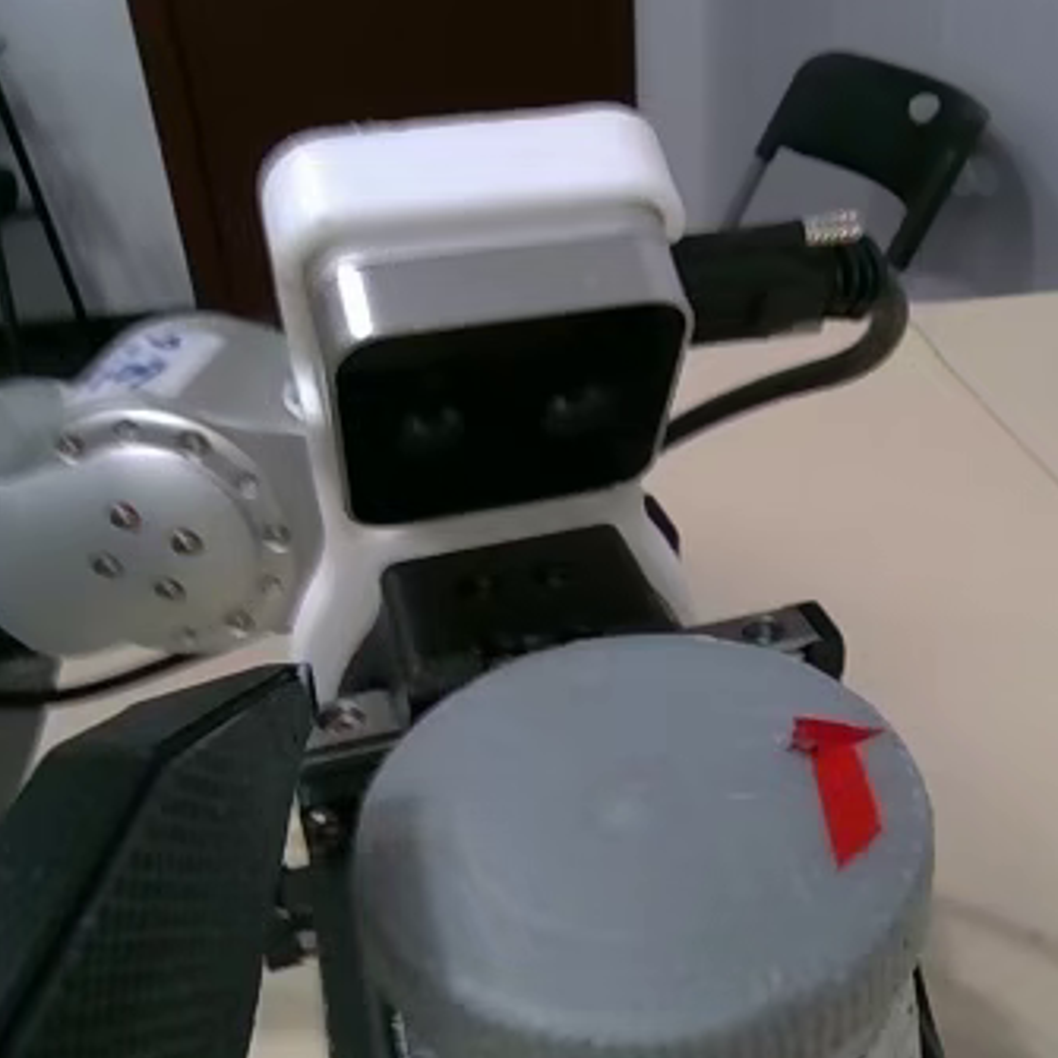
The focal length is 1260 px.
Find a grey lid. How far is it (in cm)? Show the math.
Location: (614, 917)
Edge pixels: (358, 876), (930, 876)
Span in pixels = 930 - 358 = 572 px
Physical span ~ 4.5 cm
Depth = focal length * physical span / span in pixels = 1260 * 4.5 / 572 = 9.9 cm
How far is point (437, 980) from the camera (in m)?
0.089
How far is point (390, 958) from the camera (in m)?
0.095
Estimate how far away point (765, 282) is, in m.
0.176
